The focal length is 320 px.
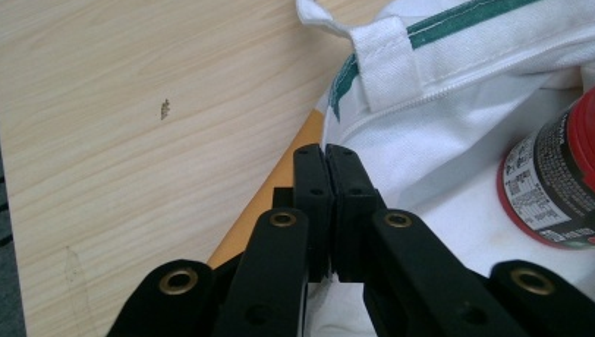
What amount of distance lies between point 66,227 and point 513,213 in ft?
0.857

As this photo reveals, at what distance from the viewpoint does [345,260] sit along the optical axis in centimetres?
8.5

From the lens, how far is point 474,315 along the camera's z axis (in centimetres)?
5.1

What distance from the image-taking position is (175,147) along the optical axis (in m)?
0.211

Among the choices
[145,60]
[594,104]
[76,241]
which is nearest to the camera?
[594,104]

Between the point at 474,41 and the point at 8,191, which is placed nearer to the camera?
the point at 474,41

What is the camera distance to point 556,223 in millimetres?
146

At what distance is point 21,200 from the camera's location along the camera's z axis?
8.12 inches

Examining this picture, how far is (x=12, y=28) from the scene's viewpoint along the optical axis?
0.264m

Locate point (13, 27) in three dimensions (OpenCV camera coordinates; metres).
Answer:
(-0.233, -0.116, 0.265)

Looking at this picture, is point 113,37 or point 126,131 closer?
point 126,131

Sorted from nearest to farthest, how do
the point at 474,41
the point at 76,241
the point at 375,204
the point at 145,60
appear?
the point at 375,204 < the point at 474,41 < the point at 76,241 < the point at 145,60

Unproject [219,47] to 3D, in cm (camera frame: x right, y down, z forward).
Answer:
(-5.9, -9.1, 23.9)

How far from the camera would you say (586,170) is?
11.9 centimetres

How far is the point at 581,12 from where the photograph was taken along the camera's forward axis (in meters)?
0.141

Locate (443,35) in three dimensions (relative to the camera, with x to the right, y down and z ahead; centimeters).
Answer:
(6.5, -5.9, 14.0)

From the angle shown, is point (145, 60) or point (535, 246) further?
point (145, 60)

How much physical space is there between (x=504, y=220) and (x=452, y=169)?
0.039 metres

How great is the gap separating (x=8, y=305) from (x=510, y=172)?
1163 millimetres

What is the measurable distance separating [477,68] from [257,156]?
0.129 m

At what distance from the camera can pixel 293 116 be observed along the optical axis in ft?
0.696

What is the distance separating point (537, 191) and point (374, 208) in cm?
11.2

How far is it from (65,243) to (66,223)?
1.3 centimetres
